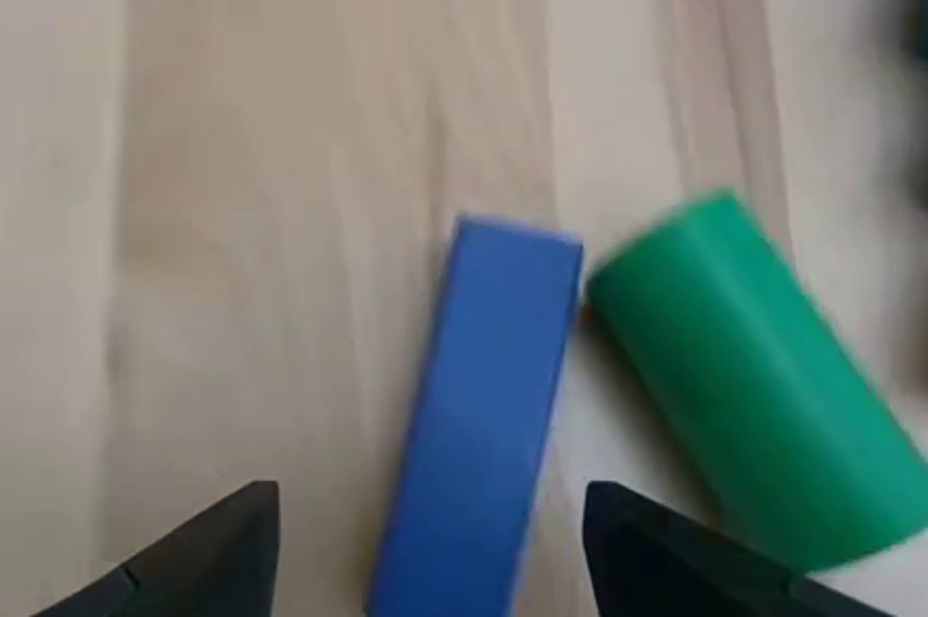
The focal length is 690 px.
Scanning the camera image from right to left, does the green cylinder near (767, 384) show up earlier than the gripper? Yes.
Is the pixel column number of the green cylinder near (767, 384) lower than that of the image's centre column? No.
